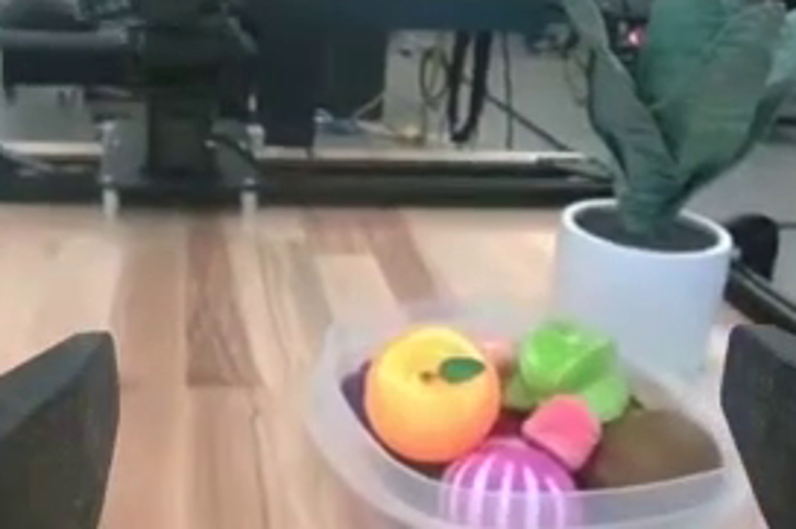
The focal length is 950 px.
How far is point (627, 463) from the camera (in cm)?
35.5
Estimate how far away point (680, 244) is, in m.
0.534
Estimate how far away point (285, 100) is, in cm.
115.7
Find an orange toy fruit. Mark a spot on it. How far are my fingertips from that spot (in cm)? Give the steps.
Where the fingertips would meet: pixel (428, 365), depth ≈ 10.9 cm
Orange toy fruit: pixel (431, 384), depth ≈ 35.5 cm
Ahead = object depth - fingertip depth = 35.5 - 10.9 = 24.6 cm
Right of the fingertips ≈ 2.5 cm
Down from the fingertips ≈ 4.9 cm
Straight-line distance = √(ahead² + right² + down²) = √(24.6² + 2.5² + 4.9²) = 25.2 cm
